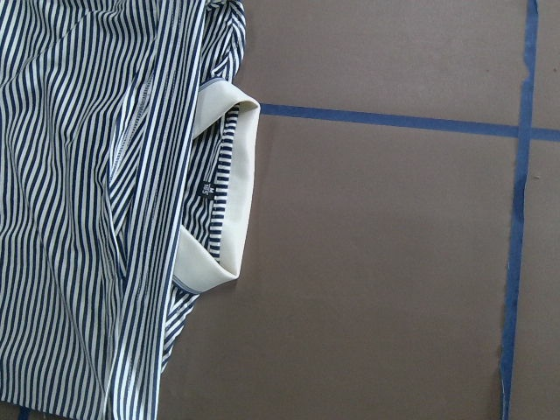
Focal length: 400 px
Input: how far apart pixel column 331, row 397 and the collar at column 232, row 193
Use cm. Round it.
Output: That's roughly 19 cm.
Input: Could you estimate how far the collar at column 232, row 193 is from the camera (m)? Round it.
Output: I'd say 0.35 m.
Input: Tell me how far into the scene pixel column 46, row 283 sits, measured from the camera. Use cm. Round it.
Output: That's 36 cm.
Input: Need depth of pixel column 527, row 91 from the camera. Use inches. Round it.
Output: Roughly 13 in from the viewpoint.
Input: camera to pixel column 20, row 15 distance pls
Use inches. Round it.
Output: Approximately 16 in.
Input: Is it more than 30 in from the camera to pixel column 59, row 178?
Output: no
